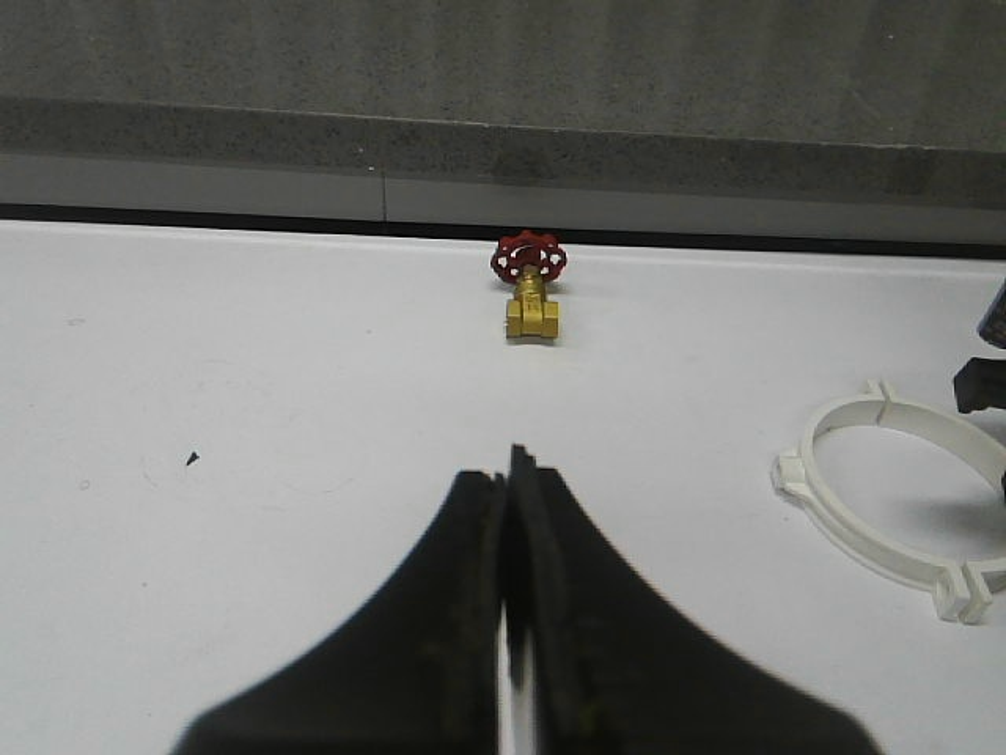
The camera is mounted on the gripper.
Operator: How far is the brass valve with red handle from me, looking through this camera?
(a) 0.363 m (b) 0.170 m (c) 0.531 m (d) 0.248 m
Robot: (c)
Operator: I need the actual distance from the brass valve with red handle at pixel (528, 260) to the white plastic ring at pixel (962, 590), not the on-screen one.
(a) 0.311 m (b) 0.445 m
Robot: (a)
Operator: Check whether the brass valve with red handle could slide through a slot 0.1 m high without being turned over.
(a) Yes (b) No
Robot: (a)
